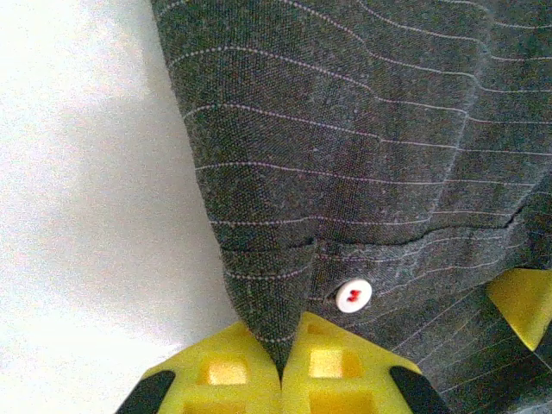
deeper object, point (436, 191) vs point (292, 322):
point (436, 191)
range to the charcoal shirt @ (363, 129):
10.3 centimeters
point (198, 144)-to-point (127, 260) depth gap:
3.4 centimeters
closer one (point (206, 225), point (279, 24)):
point (279, 24)
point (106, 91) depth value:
10.1 centimeters
